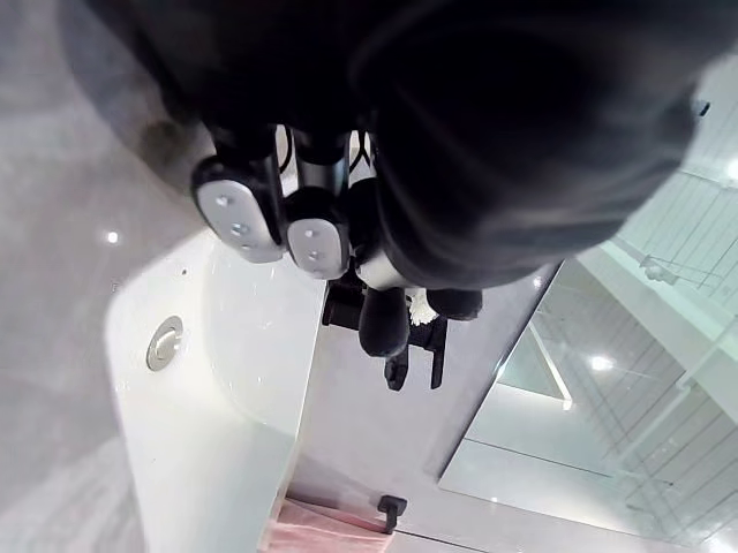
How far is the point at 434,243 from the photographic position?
6.8 cm

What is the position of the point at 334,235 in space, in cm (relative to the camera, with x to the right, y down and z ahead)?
(-1.2, -1.4, 9.3)

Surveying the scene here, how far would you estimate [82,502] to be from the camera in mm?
89

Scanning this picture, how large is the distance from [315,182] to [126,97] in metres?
0.05

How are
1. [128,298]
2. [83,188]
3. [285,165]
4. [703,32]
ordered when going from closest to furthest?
1. [703,32]
2. [83,188]
3. [128,298]
4. [285,165]

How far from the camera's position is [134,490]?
4.88 inches

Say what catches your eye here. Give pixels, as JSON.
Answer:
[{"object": "pink cloth", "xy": [316, 532]}]

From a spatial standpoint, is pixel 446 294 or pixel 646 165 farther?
pixel 446 294

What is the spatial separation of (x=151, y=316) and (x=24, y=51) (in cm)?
7.0

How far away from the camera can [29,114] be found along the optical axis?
0.243ft

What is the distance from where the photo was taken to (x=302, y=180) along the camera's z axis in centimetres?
10.0

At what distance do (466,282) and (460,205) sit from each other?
0.083 feet

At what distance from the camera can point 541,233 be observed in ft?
0.20

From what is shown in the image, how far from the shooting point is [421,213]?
63 millimetres

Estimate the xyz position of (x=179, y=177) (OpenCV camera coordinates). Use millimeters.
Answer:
(-80, -44, 138)

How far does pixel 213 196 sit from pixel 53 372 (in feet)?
0.17

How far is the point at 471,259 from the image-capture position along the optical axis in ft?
0.23

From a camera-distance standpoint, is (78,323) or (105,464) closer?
(78,323)
